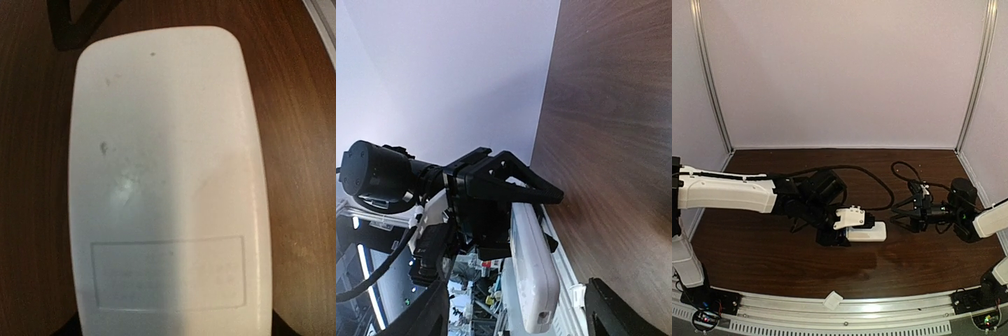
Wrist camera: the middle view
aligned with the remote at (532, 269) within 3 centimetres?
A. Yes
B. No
A.
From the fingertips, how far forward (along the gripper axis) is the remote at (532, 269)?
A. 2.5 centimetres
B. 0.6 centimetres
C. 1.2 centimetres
A.
